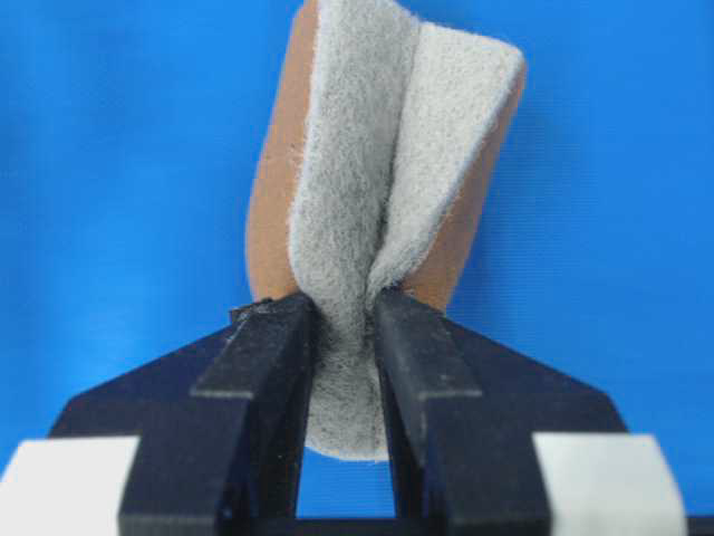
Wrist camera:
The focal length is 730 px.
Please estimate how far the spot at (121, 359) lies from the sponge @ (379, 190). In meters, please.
Approximately 0.082 m.
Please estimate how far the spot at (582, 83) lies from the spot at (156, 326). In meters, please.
Approximately 0.126 m.
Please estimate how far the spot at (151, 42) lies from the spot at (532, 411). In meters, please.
Approximately 0.147 m.
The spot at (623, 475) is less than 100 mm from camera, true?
Yes.
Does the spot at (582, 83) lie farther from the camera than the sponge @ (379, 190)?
Yes.
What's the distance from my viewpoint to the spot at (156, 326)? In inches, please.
Somewhere near 7.4 in.
